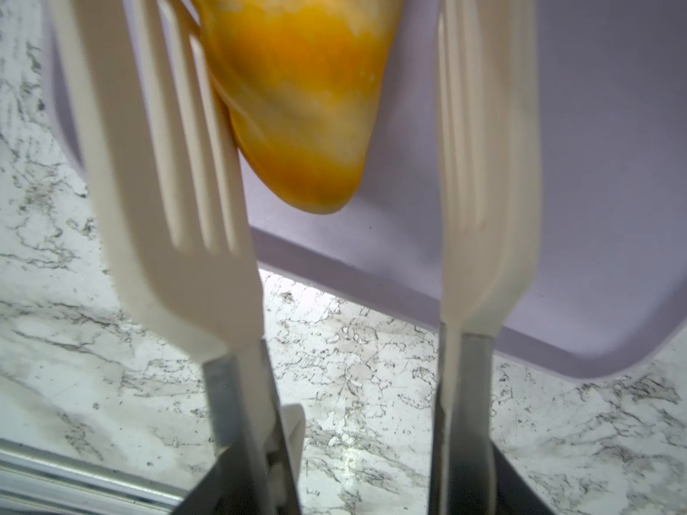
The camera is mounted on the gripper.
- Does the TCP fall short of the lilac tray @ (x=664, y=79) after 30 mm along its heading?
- Yes.
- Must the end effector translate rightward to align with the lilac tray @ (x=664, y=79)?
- Yes.
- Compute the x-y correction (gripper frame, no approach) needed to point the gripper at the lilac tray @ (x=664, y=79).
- Right by 111 mm, up by 93 mm.
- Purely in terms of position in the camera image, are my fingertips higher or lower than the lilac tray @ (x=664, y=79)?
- Lower.
